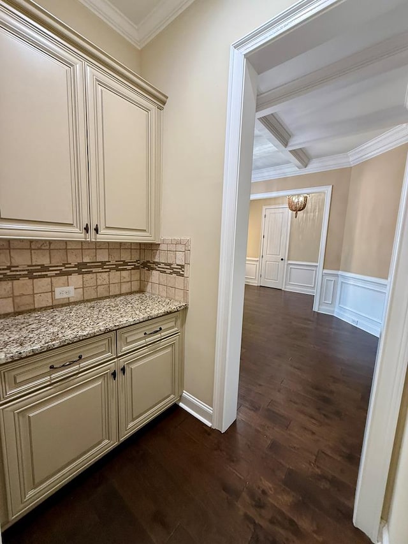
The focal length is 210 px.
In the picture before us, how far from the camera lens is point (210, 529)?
1.06m

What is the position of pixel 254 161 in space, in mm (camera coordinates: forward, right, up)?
(4727, 1116, 2429)

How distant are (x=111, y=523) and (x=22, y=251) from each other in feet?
5.23

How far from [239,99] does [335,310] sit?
428 cm

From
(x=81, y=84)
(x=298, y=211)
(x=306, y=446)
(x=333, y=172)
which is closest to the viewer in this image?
(x=81, y=84)

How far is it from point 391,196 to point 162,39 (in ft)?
11.9

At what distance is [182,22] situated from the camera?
1.57 metres

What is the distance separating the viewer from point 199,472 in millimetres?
1330

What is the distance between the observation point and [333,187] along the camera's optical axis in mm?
4254

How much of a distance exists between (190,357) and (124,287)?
86 centimetres

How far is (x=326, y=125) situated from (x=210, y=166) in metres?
2.53

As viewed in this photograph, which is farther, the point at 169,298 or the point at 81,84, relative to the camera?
the point at 169,298

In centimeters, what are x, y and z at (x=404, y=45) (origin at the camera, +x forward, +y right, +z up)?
(143, 133, 151)

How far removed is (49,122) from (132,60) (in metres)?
1.21

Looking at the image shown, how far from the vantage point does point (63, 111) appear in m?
1.24

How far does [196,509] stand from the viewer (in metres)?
1.14

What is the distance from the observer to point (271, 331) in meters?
3.42

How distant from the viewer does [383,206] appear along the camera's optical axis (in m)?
3.40

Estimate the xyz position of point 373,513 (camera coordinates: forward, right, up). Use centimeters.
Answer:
(103, 81, -115)

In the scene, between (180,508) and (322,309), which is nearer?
(180,508)

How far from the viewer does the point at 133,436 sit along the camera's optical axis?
5.09ft

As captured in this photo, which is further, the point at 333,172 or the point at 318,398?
the point at 333,172

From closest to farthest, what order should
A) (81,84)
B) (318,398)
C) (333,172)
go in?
1. (81,84)
2. (318,398)
3. (333,172)
